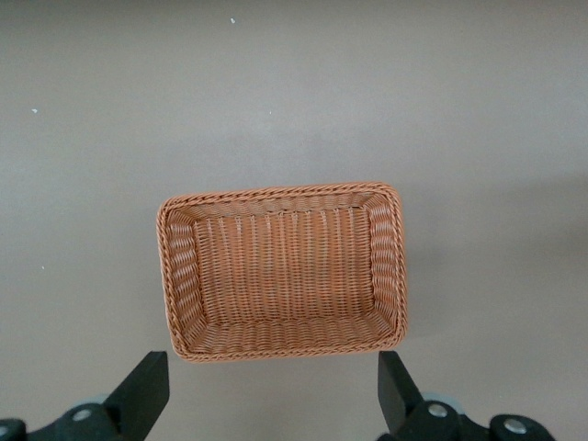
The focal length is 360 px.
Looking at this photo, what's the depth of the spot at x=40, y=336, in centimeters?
About 57.7 centimeters
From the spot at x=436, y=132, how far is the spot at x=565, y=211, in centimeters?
About 24.2 centimeters
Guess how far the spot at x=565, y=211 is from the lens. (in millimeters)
About 558 millimeters
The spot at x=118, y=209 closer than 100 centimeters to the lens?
Yep
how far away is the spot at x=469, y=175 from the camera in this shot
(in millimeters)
About 552 millimeters
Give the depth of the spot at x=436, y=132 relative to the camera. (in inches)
About 21.5 inches
